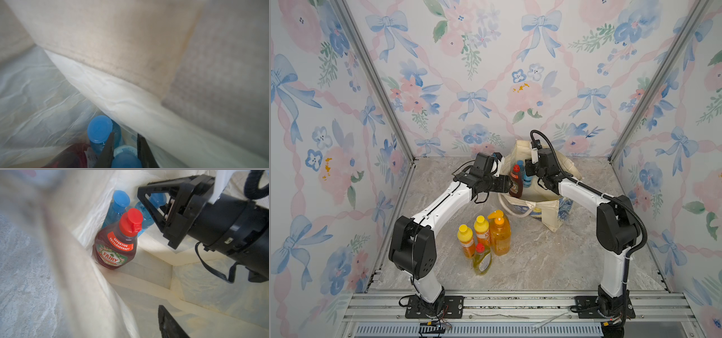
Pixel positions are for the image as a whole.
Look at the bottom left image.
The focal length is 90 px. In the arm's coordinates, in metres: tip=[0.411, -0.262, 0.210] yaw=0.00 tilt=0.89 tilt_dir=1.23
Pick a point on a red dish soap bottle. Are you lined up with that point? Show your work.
Red dish soap bottle: pixel (116, 248)
Spot straight below the gripper: (106, 297)
Offset right in the picture ≈ -0.010 m (measured in the arm's xy plane; from this camera angle, the point appears right of the landing spot)
Offset up in the picture ≈ 0.078 m
Picture right, in the arm's axes = (cos(yaw), sin(yaw)) = (cos(0.00), sin(0.00)) = (1.000, 0.000)
Picture up, in the arm's axes = (-sin(yaw), cos(yaw)) = (0.000, 1.000)
Move = offset right · picture right + offset up · picture up = -0.010 · (1.000, 0.000) + 0.078 · (0.000, 1.000) = (-0.010, 0.078) m
New position = tip + move = (0.411, -0.262) + (-0.010, 0.078) = (0.401, -0.184) m
Distance to move = √((-0.010)² + 0.078²) = 0.079 m
Lined up (within 0.02 m)? 0.079 ≥ 0.02, so no
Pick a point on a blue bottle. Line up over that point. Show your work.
Blue bottle: pixel (117, 206)
Spot straight below the gripper: (106, 297)
Offset right in the picture ≈ -0.016 m (measured in the arm's xy plane; from this camera angle, the point appears right of the landing spot)
Offset up in the picture ≈ 0.148 m
Picture right, in the arm's axes = (cos(yaw), sin(yaw)) = (cos(0.00), sin(0.00)) = (1.000, 0.000)
Picture up, in the arm's axes = (-sin(yaw), cos(yaw)) = (0.000, 1.000)
Move = offset right · picture right + offset up · picture up = -0.016 · (1.000, 0.000) + 0.148 · (0.000, 1.000) = (-0.016, 0.148) m
New position = tip + move = (0.411, -0.262) + (-0.016, 0.148) = (0.395, -0.114) m
Distance to move = √((-0.016)² + 0.148²) = 0.149 m
Lined up already (within 0.02 m)? 0.149 ≥ 0.02, so no
